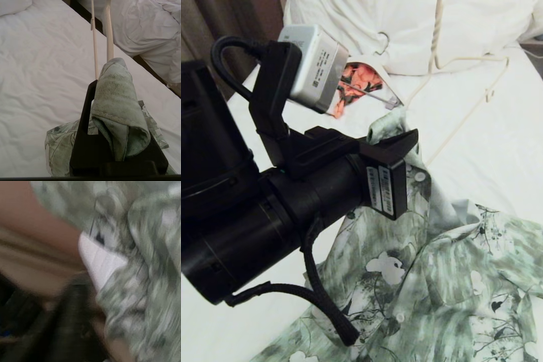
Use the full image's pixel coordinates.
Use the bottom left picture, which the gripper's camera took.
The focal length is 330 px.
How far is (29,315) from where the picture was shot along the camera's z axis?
691 millimetres

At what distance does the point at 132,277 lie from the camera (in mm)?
657

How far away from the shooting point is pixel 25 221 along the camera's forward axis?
1.791 metres

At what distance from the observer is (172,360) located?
465mm

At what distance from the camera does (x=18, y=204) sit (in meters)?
1.743

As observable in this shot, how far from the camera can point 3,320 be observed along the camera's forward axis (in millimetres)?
669

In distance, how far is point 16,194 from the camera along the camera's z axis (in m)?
1.724

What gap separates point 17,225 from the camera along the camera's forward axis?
178.7 cm

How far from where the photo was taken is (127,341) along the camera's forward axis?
604 mm
